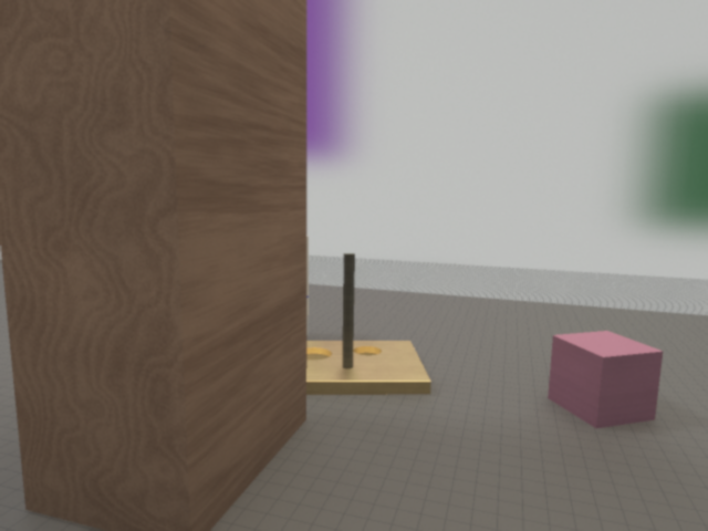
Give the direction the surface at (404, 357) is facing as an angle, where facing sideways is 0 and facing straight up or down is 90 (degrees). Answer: 90
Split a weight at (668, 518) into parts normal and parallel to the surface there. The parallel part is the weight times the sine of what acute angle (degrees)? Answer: 0
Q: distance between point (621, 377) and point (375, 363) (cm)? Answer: 13.3
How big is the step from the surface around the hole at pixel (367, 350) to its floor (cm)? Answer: 0.5
